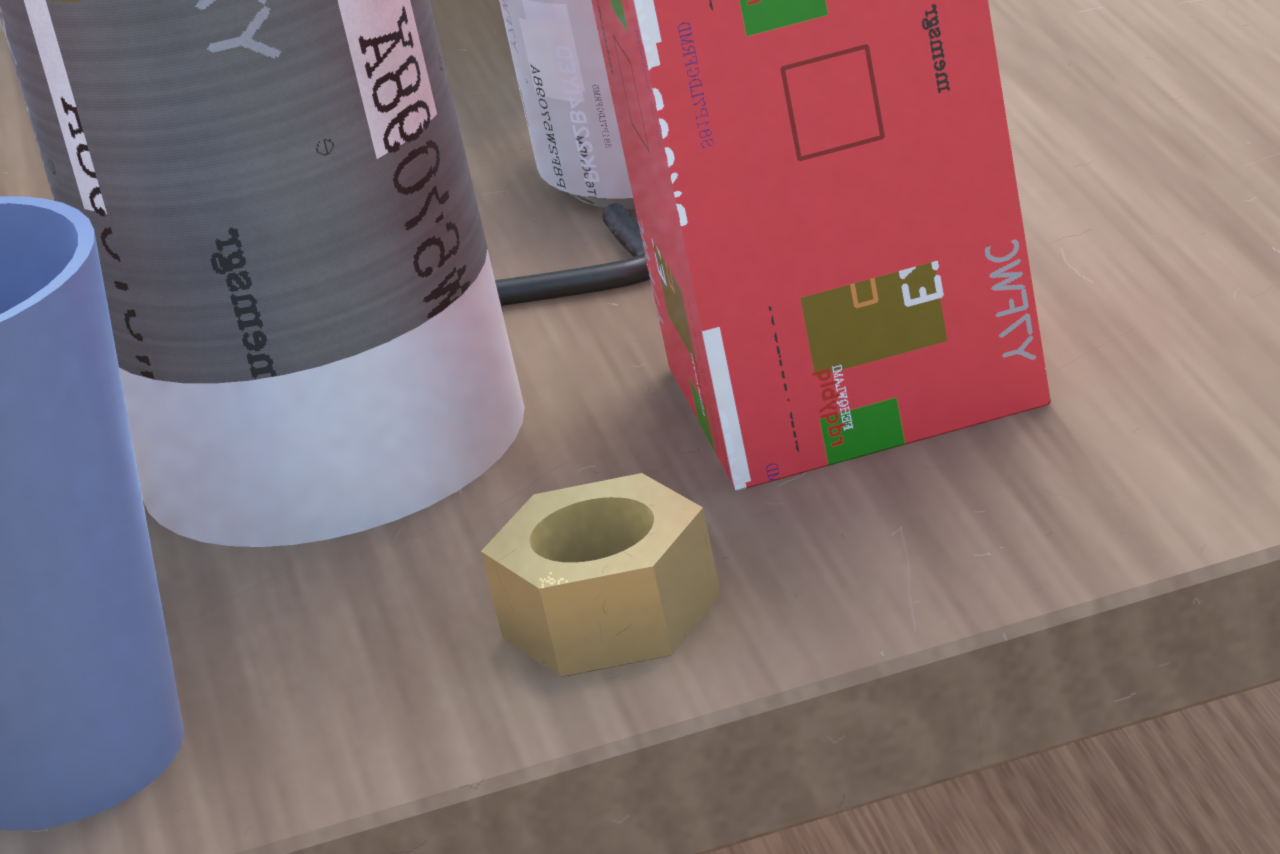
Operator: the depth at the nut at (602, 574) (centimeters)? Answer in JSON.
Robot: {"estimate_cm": 67.2}
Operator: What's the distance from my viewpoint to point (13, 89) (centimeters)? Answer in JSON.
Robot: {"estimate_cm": 103.8}
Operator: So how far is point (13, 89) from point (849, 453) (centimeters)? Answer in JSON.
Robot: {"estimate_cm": 39.4}
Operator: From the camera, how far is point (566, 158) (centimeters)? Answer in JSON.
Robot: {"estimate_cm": 86.9}
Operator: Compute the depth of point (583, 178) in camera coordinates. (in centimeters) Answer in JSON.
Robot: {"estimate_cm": 86.8}
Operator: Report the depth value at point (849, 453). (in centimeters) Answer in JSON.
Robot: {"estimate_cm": 73.5}
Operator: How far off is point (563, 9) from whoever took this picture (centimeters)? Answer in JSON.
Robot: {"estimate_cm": 84.5}
